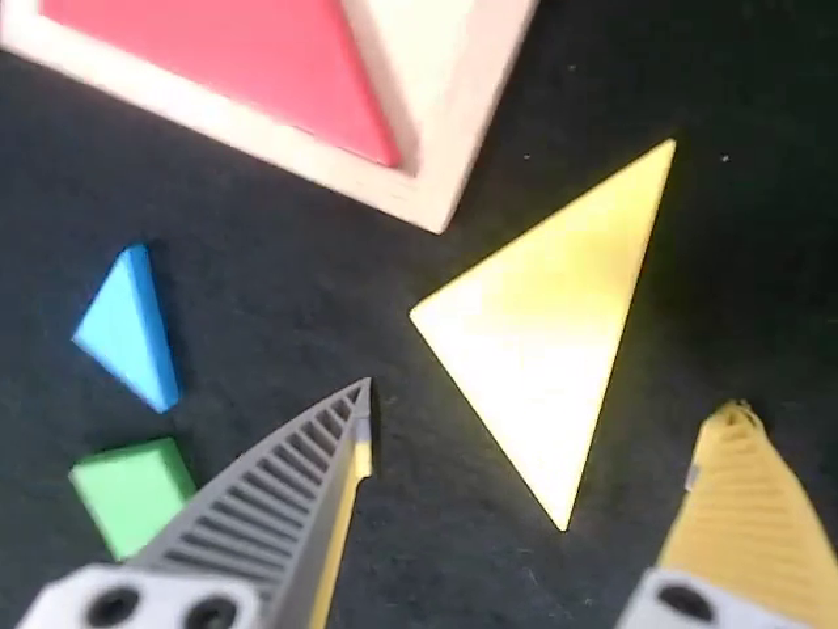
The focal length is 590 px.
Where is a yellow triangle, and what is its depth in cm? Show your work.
Location: (555, 326)
Endpoints: (445, 285), (621, 336)
Span in pixels = √((621 - 445)² + (336 - 285)²) = 183 px
Physical span ≈ 4.5 cm
Depth = focal length · physical span / span in pixels = 590 · 4.5 / 183 = 14.5 cm
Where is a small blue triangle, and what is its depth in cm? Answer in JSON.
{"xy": [130, 326], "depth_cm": 18.2}
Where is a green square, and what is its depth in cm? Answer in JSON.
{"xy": [130, 493], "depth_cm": 20.5}
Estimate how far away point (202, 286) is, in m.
0.180
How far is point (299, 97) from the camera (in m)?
0.146
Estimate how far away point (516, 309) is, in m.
0.147
